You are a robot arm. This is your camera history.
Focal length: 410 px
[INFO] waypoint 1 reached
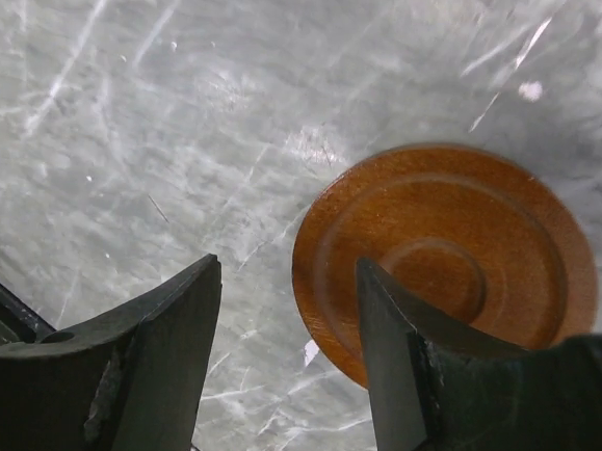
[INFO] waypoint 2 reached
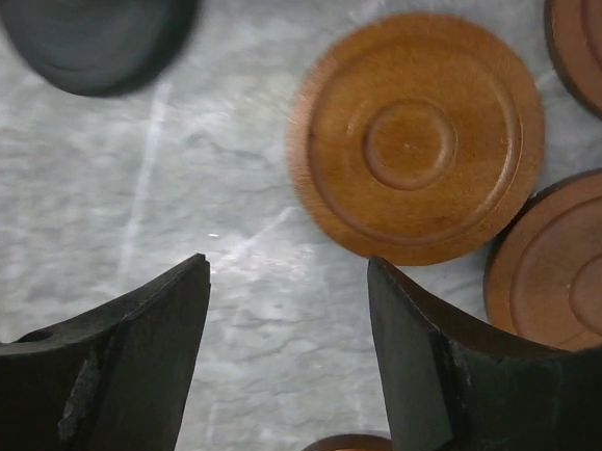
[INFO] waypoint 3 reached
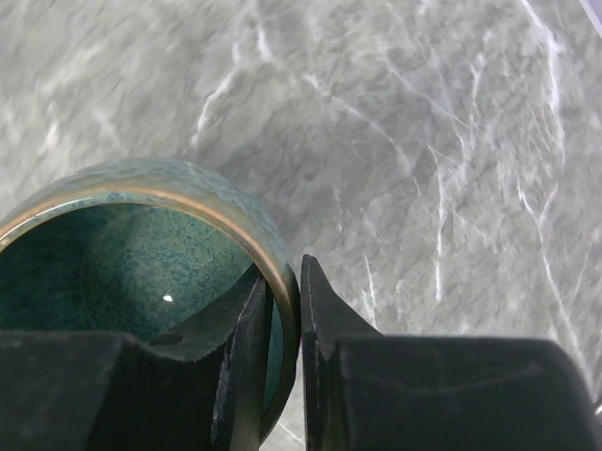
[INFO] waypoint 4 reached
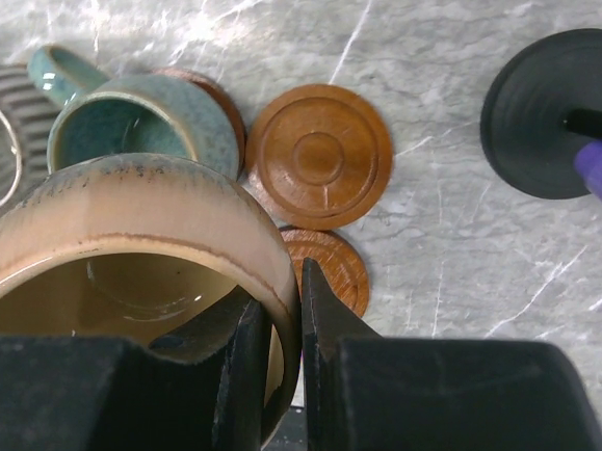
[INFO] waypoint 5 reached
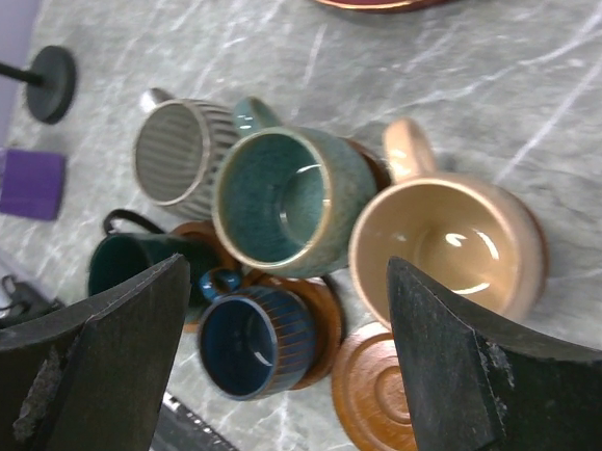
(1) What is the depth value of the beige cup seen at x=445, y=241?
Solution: About 287 mm from the camera.
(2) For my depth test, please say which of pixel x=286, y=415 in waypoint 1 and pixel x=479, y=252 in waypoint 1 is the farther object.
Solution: I think pixel x=286, y=415 in waypoint 1.
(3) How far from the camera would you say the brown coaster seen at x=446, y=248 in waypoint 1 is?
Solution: Approximately 149 mm.
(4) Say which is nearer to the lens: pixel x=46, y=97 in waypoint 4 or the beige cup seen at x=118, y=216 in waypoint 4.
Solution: Closer: the beige cup seen at x=118, y=216 in waypoint 4
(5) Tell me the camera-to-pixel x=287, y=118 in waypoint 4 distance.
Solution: The camera is 297 mm from pixel x=287, y=118 in waypoint 4.
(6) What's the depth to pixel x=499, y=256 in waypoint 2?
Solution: 178 mm.
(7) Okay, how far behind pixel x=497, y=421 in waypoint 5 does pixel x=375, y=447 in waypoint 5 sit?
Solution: Roughly 242 mm farther from the camera.
